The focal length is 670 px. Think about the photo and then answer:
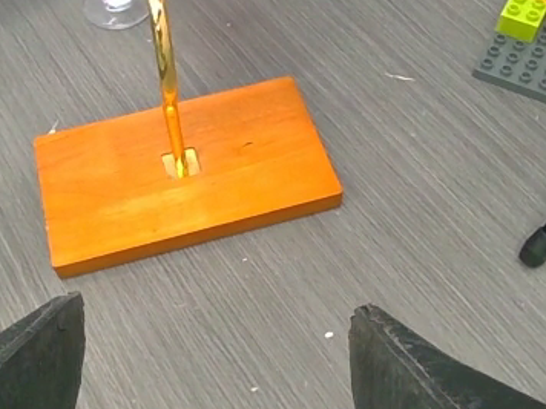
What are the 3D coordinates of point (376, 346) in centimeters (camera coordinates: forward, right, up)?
(12.2, 1.9, -2.6)

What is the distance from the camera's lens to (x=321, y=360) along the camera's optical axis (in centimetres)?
43.5

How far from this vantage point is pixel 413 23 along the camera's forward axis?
0.607m

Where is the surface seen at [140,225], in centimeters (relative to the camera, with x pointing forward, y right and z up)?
(46.7, -9.5, -1.5)

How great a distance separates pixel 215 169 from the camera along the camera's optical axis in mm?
494

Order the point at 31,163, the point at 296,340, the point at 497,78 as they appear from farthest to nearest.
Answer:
the point at 497,78
the point at 31,163
the point at 296,340

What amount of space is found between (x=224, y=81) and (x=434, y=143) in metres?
0.180

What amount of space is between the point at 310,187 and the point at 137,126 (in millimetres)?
144

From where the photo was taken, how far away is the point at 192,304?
456 mm

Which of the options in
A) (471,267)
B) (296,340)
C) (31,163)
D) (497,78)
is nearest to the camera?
(296,340)

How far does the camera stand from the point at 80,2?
24.54 inches

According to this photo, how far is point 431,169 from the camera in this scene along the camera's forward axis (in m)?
0.520

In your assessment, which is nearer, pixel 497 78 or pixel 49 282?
pixel 49 282

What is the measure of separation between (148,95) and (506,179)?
11.60 inches

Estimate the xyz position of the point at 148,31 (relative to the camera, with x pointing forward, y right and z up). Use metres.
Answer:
(0.603, -0.114, 0.157)

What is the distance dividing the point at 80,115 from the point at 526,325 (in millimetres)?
378

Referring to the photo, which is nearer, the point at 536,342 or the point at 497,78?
the point at 536,342

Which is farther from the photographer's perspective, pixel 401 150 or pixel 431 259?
pixel 401 150

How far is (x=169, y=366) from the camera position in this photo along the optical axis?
16.97 inches

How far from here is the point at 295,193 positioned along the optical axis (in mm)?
482

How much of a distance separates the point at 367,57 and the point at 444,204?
0.515 feet

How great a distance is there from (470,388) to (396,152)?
17.52 inches

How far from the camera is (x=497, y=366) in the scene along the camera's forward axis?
435 mm
